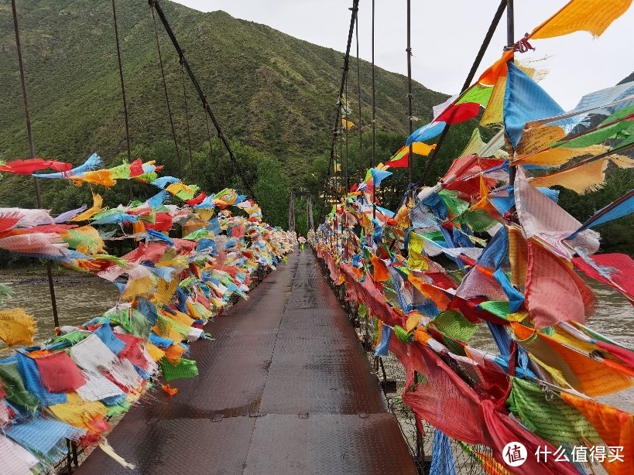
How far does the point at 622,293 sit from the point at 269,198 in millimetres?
26122

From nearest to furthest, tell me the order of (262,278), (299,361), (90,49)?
(299,361)
(262,278)
(90,49)

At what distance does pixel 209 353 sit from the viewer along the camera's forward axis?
4.39 metres

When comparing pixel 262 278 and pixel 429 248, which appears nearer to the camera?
pixel 429 248

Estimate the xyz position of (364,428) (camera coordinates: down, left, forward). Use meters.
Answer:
(1.03, -0.25, 2.63)

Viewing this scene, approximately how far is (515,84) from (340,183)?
557 inches

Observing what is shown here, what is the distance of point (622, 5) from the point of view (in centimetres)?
129

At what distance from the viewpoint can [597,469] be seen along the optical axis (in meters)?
1.50

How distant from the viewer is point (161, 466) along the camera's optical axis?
2293 mm

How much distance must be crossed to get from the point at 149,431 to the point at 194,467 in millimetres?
538

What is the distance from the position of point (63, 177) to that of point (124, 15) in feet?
233

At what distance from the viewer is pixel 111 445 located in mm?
2543

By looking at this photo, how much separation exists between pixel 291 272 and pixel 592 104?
1471cm

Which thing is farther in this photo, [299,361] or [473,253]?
[299,361]

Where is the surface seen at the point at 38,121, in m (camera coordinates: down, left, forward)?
(-6.90, 16.63, 29.27)

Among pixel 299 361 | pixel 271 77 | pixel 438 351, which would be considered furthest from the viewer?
pixel 271 77

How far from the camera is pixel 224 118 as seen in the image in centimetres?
5359

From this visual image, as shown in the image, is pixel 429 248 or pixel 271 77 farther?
pixel 271 77

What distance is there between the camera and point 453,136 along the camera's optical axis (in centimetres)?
1595

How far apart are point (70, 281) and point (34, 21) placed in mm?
38958

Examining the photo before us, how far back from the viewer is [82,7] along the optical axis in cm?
6112

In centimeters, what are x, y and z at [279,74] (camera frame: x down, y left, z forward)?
(-2111, 481, 6356)

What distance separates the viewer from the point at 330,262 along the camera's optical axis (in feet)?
31.9
